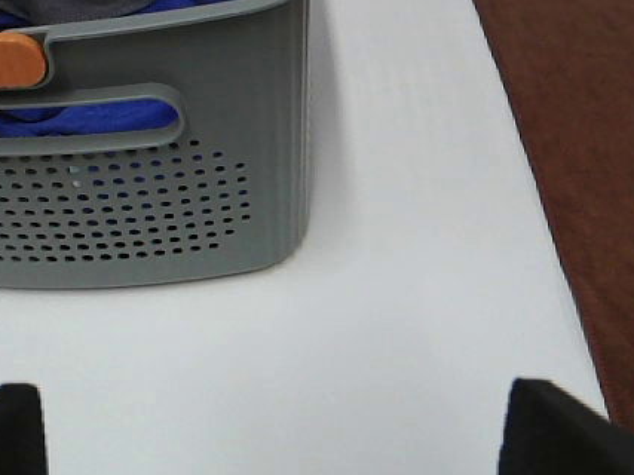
- measured depth of the surface at column 177, row 356: 40.6cm.
- nearer item, the surface at column 40, row 346 vs the surface at column 247, row 107: The surface at column 247, row 107.
- camera depth of the surface at column 54, row 164: 34.7cm.
- the surface at column 52, row 264 camera distance: 41.0cm.
- sensor-to-surface at column 236, row 416 distance: 38.1cm.
- the surface at column 54, row 164 to the surface at column 217, row 54 straight line: 10.2cm.
- the surface at column 217, row 54 camera depth: 30.8cm.
